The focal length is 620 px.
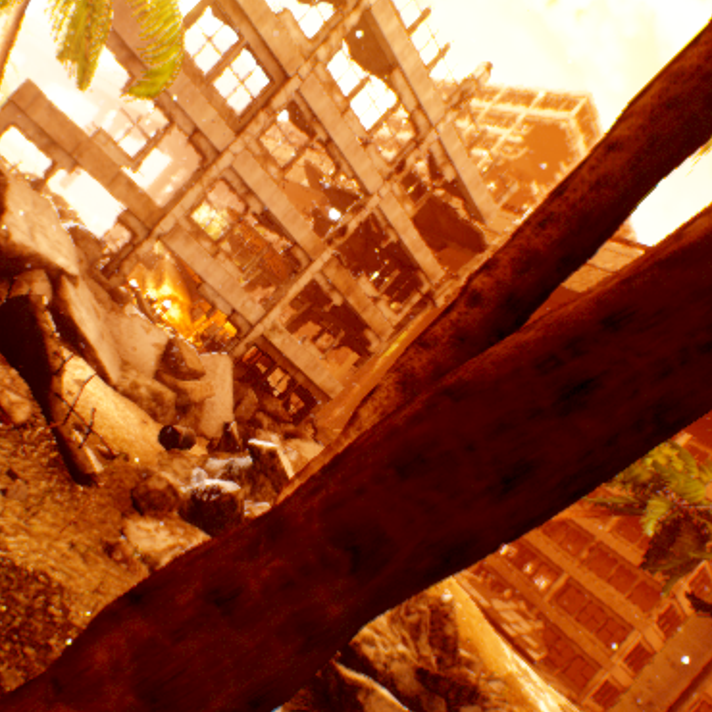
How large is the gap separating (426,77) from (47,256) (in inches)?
542

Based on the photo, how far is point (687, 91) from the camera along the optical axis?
112 inches

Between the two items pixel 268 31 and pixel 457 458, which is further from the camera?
pixel 268 31

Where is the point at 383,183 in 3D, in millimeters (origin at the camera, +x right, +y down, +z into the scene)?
(814, -5905, 21310)

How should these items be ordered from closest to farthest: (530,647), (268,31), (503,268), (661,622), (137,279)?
(503,268) → (268,31) → (137,279) → (530,647) → (661,622)

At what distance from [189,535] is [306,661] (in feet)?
29.7

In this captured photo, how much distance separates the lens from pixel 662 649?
2616 cm

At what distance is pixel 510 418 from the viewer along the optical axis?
806 mm

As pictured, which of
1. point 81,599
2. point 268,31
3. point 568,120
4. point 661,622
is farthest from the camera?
point 568,120

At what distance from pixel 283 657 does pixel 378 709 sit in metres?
6.58

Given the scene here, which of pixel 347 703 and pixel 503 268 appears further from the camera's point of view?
pixel 347 703

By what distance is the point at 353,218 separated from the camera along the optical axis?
21.1 m

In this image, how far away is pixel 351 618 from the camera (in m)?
0.80

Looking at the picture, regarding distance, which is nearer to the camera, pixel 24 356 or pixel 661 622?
pixel 24 356

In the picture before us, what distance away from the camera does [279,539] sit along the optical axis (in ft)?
2.66

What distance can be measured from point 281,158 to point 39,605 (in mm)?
53325

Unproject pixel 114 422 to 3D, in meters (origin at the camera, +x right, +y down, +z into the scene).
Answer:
(-4.70, 1.28, 11.40)

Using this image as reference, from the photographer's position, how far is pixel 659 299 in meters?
0.81

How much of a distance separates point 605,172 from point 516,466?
8.27ft

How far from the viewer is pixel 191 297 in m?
33.4

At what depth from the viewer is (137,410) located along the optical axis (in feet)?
45.4

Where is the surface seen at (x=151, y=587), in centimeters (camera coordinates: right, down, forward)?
(-30, 34, 86)

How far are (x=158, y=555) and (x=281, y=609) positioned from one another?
330 inches
